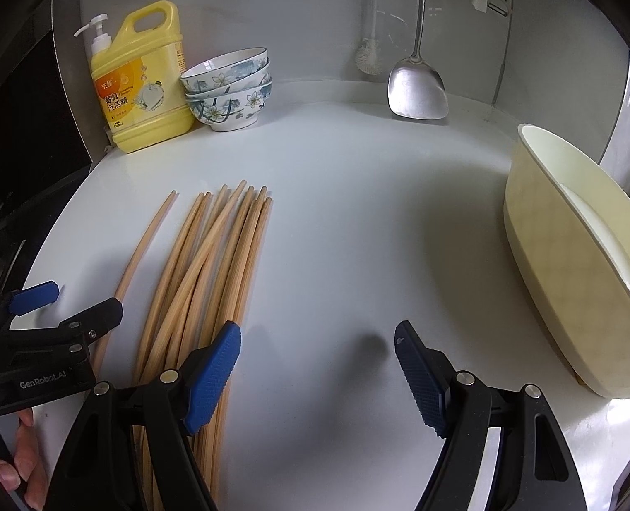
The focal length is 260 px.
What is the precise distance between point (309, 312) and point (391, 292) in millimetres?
49

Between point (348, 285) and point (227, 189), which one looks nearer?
point (348, 285)

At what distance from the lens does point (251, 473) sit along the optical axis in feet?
0.268

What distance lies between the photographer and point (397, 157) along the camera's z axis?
244 millimetres

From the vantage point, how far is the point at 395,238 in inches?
6.71

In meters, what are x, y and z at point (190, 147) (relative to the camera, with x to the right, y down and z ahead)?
(-0.158, -0.139, 0.276)

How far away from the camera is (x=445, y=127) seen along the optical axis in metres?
0.319

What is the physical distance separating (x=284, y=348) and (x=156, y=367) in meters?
0.073

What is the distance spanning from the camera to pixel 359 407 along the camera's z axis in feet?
0.339

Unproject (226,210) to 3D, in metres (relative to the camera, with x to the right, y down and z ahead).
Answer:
(-0.067, -0.035, 0.183)

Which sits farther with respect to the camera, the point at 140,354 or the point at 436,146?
the point at 436,146

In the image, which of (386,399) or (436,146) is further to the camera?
(436,146)

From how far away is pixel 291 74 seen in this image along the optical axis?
32.5cm

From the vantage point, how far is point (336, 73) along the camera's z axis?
0.330 m

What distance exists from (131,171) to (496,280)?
1.326 feet

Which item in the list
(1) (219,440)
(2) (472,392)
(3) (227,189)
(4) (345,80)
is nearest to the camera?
(2) (472,392)

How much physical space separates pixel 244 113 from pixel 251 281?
234mm

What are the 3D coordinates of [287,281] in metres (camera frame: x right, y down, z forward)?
(-0.016, 0.015, 0.149)

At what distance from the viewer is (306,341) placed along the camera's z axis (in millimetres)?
126

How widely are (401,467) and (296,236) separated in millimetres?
153

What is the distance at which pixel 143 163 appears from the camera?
0.866 feet

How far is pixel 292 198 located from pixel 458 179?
0.562ft

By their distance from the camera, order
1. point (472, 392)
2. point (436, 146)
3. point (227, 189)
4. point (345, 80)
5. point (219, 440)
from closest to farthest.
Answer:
point (472, 392)
point (219, 440)
point (227, 189)
point (436, 146)
point (345, 80)
